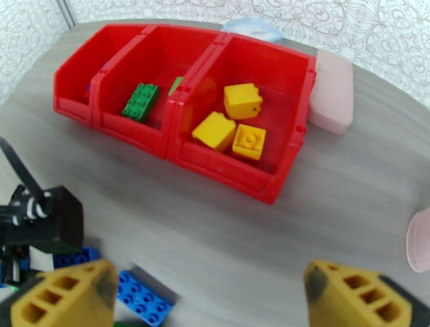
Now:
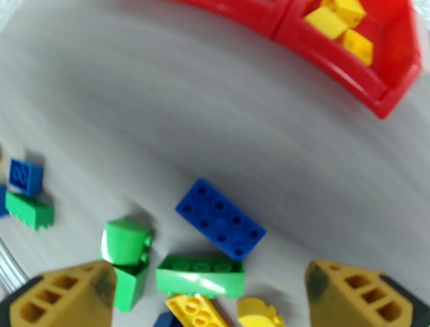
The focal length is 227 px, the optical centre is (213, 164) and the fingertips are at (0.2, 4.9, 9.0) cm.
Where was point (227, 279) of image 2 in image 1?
out of view
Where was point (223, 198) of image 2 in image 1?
[138, 284]
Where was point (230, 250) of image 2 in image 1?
[146, 319]
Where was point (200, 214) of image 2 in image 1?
[123, 295]
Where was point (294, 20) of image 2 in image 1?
[176, 143]
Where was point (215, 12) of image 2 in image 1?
[120, 139]
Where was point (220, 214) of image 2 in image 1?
[136, 295]
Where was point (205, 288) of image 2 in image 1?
out of view
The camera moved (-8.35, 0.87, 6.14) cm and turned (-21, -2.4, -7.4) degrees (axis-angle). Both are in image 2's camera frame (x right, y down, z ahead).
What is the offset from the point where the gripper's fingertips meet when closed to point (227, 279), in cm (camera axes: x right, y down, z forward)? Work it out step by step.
In image 1: out of view, so can't triangulate
Estimated depth ≈ 14.2 cm
Right of the camera ≈ 1.0 cm
Down from the camera ≈ 8.0 cm
Offset = (right, down, depth) − fingertips = (1.0, 8.0, 14.2) − (0.2, 4.9, 9.0) = (0.8, 3.1, 5.2) cm
Between the fingers? no
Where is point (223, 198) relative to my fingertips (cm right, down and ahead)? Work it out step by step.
In image 1: (138, 284)
Lens distortion: too large to triangulate
Estimated depth ≈ 15.8 cm
Right of the camera = (x − centre x) × depth / focal length = (223 − 213) × 15.8 / 227 = 0.7 cm
Down from the camera = (y − centre y) × depth / focal length = (198 − 164) × 15.8 / 227 = 2.4 cm
Offset = (right, down, depth) − fingertips = (0.7, 2.4, 15.8) − (0.2, 4.9, 9.0) = (0.5, -2.5, 6.8) cm
Between the fingers? no
